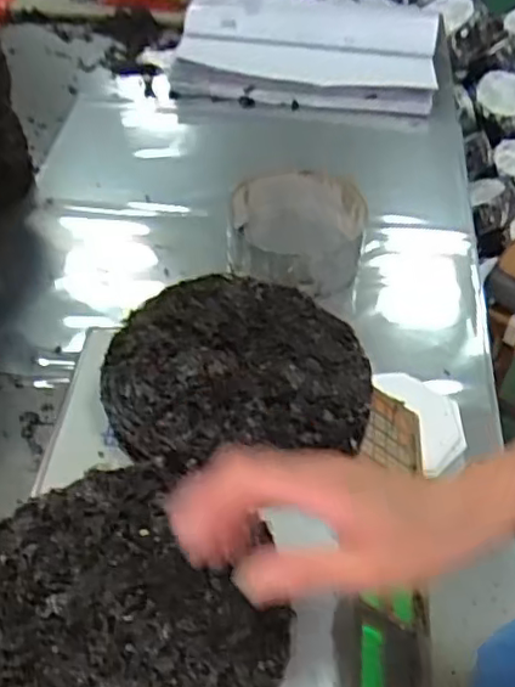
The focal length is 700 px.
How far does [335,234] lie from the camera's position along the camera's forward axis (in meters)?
1.236

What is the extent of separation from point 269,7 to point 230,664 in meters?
1.519

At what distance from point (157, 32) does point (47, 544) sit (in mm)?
1439

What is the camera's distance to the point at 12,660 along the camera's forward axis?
1.212ft

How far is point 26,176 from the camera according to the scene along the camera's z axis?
1.187 meters

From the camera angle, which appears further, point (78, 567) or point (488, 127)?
point (488, 127)

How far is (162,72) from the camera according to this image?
148.7 centimetres

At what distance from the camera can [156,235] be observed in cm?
114.0

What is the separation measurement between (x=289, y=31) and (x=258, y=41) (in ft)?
0.264

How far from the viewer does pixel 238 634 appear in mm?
386

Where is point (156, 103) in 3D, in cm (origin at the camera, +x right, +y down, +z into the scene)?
(-19.5, -44.9, 142.4)

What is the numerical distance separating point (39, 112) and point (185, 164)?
28.6cm

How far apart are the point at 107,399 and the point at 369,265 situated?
2.269 feet

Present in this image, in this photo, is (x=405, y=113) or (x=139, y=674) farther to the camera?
(x=405, y=113)

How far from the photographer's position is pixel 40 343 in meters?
1.026

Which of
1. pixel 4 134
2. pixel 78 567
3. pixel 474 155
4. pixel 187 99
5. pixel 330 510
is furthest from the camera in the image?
pixel 474 155

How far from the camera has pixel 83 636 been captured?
0.381 meters

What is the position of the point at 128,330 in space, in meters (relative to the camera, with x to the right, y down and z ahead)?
(-0.103, -0.009, 0.562)

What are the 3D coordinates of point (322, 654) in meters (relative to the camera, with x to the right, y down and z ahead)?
(0.041, 0.196, 0.418)

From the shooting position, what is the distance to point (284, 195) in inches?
45.79

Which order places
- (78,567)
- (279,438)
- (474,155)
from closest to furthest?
1. (78,567)
2. (279,438)
3. (474,155)

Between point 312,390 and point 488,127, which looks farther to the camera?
point 488,127

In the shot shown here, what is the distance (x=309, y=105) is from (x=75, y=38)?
52.9cm
